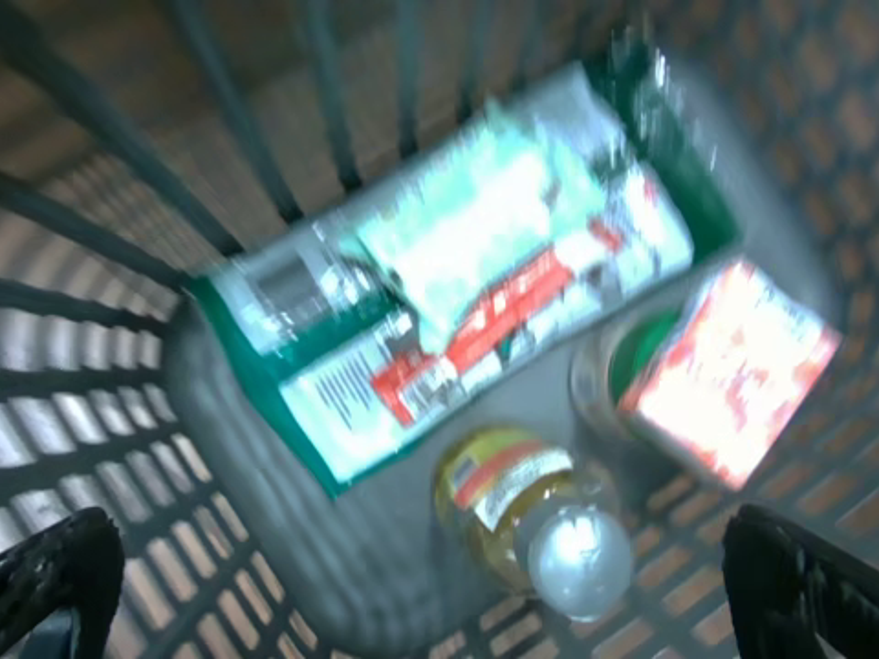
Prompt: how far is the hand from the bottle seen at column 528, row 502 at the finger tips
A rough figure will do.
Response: About 10 centimetres.

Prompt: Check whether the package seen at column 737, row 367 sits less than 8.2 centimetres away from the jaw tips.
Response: Nope.

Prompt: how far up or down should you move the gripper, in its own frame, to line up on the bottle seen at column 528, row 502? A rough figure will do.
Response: 6 centimetres down.

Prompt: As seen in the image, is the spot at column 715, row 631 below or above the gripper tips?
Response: Below.

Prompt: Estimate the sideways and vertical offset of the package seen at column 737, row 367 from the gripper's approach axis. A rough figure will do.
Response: 12 centimetres right and 4 centimetres down.

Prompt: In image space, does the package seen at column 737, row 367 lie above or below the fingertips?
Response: Above.

